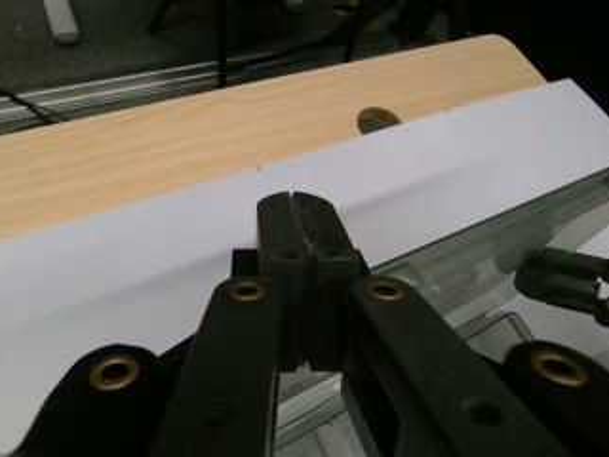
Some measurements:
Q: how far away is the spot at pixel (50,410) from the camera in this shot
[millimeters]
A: Roughly 50 mm.
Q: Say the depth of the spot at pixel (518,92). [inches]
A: Around 17.9 in.
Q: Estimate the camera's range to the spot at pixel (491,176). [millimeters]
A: Looks like 391 mm.
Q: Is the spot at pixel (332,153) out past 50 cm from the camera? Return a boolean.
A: false
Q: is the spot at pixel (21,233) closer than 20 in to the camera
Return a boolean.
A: true
